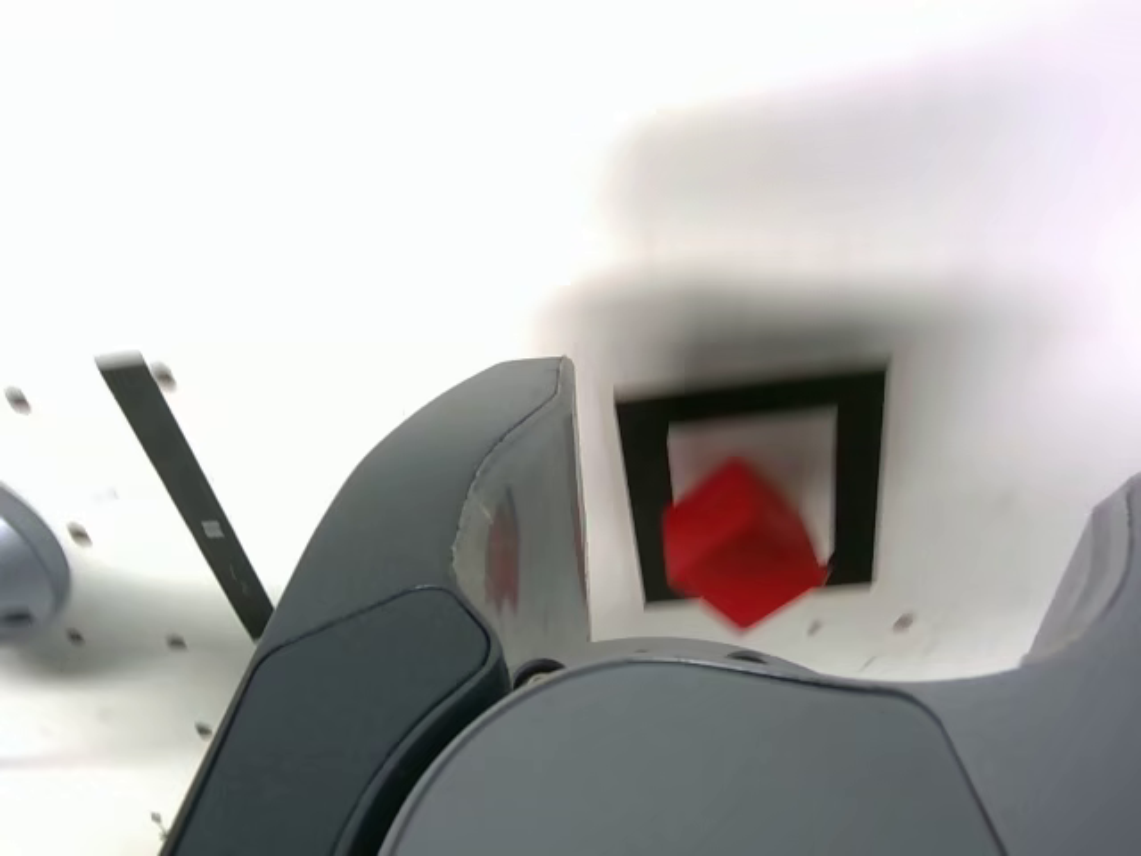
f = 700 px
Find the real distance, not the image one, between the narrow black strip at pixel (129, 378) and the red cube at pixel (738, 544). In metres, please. 0.234 metres
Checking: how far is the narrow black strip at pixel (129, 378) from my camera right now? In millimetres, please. 263 millimetres
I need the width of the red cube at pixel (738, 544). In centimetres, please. 5.1 centimetres
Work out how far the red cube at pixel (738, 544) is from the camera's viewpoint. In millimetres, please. 237 millimetres
